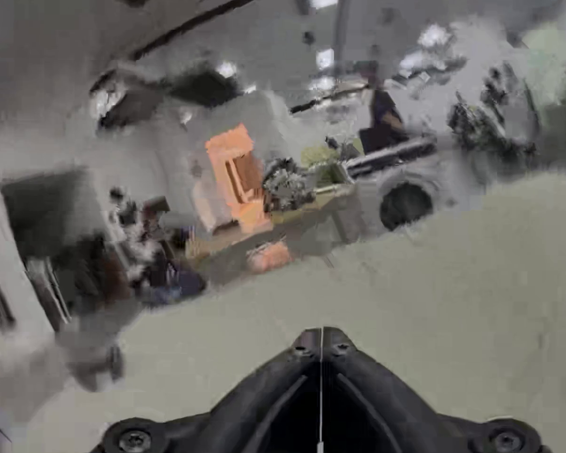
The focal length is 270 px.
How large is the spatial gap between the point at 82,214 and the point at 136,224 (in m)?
1.93

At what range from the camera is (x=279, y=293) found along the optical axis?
85.2 centimetres

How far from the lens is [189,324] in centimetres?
80.9

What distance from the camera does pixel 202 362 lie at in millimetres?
597

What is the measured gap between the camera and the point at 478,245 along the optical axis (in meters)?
0.64

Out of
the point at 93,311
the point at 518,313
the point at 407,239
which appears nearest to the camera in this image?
the point at 518,313

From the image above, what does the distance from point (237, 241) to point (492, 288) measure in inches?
36.75

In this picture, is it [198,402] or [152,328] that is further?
[152,328]

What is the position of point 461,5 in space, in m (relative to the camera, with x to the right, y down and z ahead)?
(4.145, -5.372, 3.988)

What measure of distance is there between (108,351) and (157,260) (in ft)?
10.76

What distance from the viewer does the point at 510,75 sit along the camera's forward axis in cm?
400.3

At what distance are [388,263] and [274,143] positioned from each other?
5.94 meters

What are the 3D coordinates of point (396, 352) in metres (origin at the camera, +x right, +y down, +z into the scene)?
(0.204, 0.238, 0.436)

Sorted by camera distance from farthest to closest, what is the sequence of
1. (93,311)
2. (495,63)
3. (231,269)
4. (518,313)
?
(495,63)
(93,311)
(231,269)
(518,313)

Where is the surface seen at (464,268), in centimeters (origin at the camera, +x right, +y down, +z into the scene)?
(46.0, 11.5, 57.6)

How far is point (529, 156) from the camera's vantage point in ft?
9.54

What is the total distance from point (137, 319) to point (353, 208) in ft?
4.24

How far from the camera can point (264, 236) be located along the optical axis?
1.17 meters

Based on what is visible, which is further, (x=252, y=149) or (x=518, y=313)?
(x=252, y=149)

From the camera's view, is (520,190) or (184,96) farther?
(184,96)

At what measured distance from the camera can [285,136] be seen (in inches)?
258.67

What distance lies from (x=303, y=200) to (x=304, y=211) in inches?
6.98

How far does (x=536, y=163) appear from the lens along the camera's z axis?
2.66 metres
